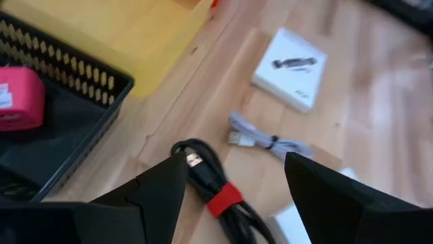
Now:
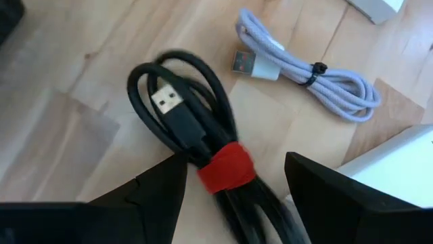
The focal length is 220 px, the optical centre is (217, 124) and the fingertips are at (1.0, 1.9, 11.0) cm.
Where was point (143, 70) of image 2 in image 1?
[180, 144]
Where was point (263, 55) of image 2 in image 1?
[245, 133]
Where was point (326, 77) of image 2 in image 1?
[281, 143]
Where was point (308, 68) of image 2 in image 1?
[269, 139]
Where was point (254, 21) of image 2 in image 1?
[238, 116]
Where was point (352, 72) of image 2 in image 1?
[296, 140]
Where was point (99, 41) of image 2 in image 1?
[153, 128]
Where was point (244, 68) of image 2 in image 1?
[234, 140]
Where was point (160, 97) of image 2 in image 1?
[190, 158]
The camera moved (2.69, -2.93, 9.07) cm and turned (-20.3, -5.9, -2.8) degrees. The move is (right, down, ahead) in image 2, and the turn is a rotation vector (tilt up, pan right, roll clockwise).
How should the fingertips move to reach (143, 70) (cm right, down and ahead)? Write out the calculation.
Match in image 1: (180, 144)
Lens distortion: small
With the camera's turn undone = (180, 144) rotated by (20.3, 5.9, 2.8) degrees = (203, 63)
Disparity in x = 203 - 143 = 60 px
Pixels from centre = 203 - 217 = -14 px
Depth = (focal length * move right - pixels from centre * move ahead) / disparity = (220 * 2.69 - (-14) * 9.07) / 60 = (591.8 - (-126.98)) / 60 = 718.78 / 60 = 12.0 cm
Right of the camera = (x - centre x) * depth / focal length = (143 - 217) * 12.0 / 220 = -4.0 cm
Down from the camera = (y - centre y) * depth / focal length = (70 - 124) * 12.0 / 220 = -2.9 cm
From the fingertips = (right, down, depth) - fingertips = (-4.0, -2.9, 12.0) - (1.0, 1.9, 11.0) = (-5.0, -4.8, 1.0) cm
Between the fingers? no
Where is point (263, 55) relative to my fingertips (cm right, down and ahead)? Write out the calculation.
Match in image 1: (245, 133)
Lens distortion: small
With the camera's turn undone = (245, 133) rotated by (20.3, 5.9, 2.8) degrees = (272, 54)
Disparity in x = 272 - 263 = 9 px, too small to triangulate
Estimated depth ~ 12.6 cm
Right of the camera = (x - centre x) * depth / focal length = (263 - 217) * 12.6 / 220 = 2.6 cm
Down from the camera = (y - centre y) * depth / focal length = (55 - 124) * 12.6 / 220 = -4.0 cm
From the fingertips = (right, down, depth) - fingertips = (2.6, -4.0, 12.6) - (1.0, 1.9, 11.0) = (1.6, -5.9, 1.6) cm
Between the fingers? no
